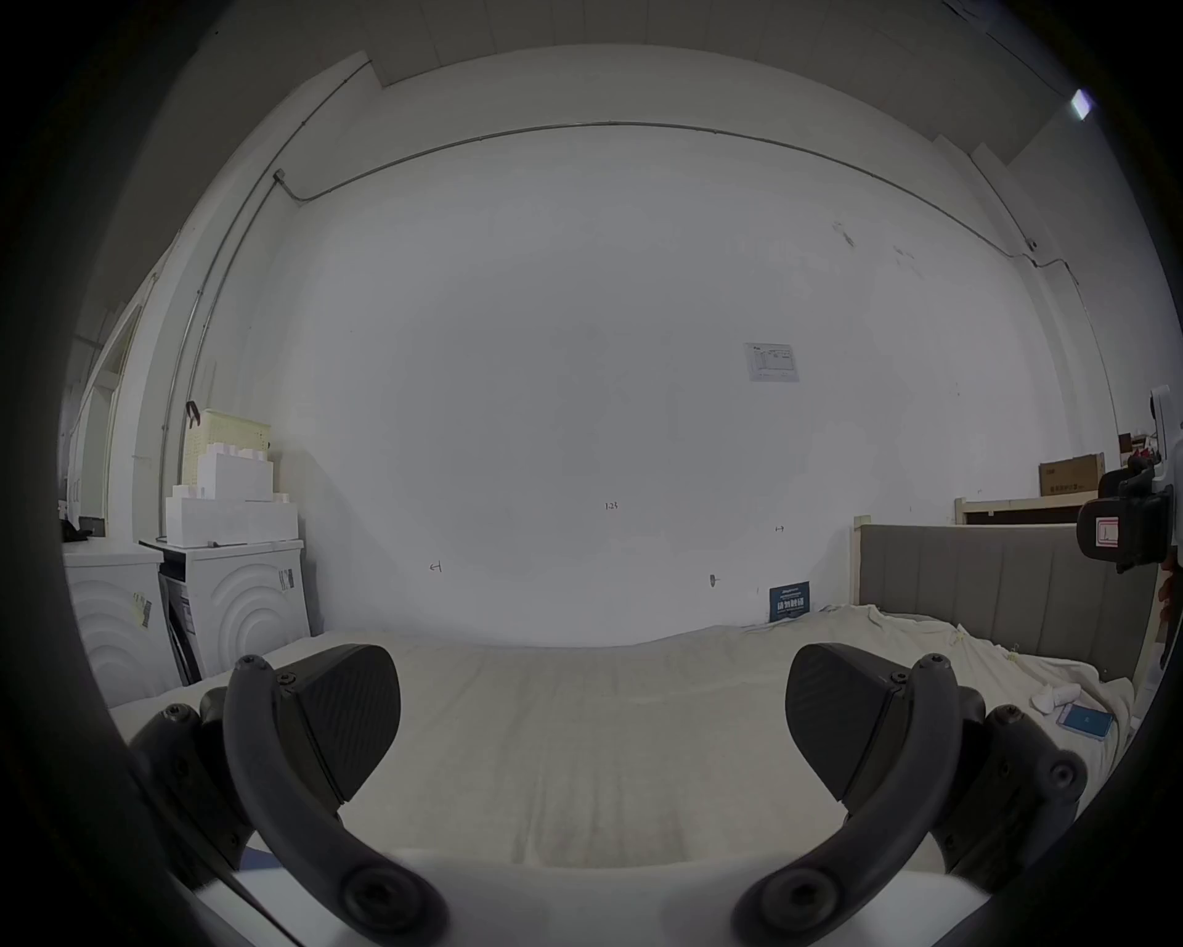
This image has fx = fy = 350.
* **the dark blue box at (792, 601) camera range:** 44.0 inches.
